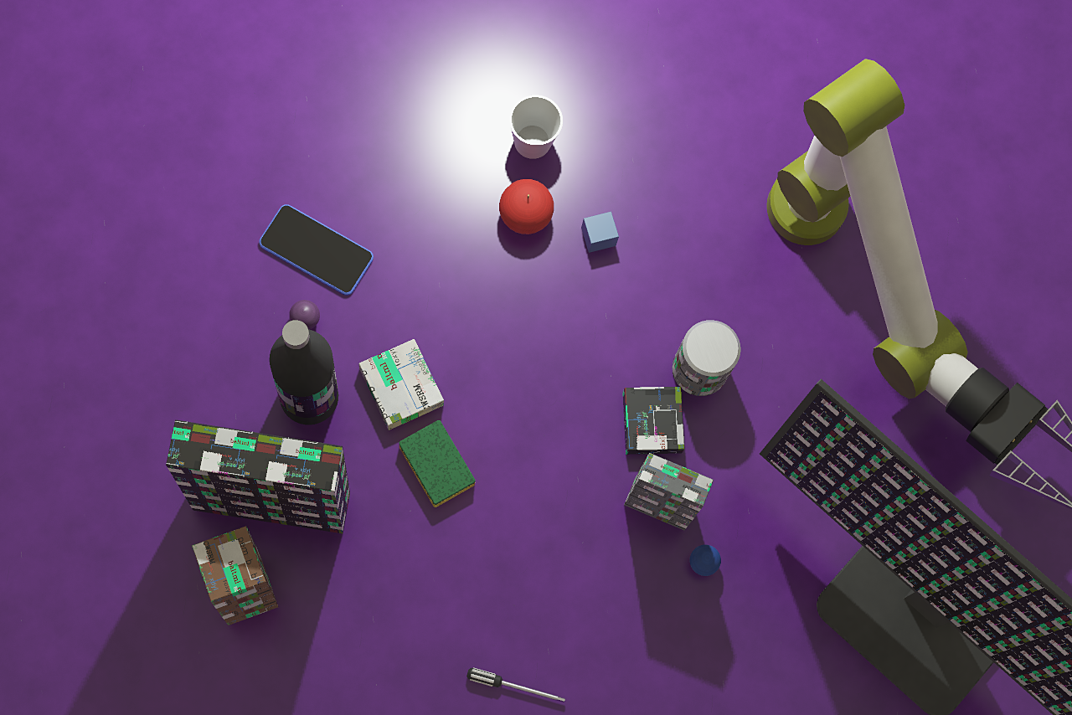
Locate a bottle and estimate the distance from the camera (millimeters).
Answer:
(304, 374), 2271 millimeters

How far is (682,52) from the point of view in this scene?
8.667ft

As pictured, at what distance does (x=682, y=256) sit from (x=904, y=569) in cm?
52.4

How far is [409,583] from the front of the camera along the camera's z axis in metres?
2.43

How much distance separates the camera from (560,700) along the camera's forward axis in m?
2.39

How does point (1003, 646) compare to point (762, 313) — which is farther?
point (762, 313)

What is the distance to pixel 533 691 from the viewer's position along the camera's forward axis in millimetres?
2390

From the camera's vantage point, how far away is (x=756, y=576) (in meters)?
2.46

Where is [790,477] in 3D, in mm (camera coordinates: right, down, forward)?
(315, 149, 2375)

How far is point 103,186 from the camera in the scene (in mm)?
2539

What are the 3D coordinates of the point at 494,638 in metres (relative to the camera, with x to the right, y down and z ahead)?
(-0.052, 0.354, 2.415)

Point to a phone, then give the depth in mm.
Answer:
(316, 249), 2526 mm

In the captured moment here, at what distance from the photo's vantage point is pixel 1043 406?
239.8cm

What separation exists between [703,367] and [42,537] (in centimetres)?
85.9

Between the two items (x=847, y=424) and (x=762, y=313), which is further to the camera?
(x=762, y=313)

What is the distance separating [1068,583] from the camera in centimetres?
247.9

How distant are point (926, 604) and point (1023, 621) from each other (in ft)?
0.83

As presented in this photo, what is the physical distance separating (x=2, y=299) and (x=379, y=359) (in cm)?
49.8

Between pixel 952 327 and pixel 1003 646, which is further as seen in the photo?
pixel 952 327
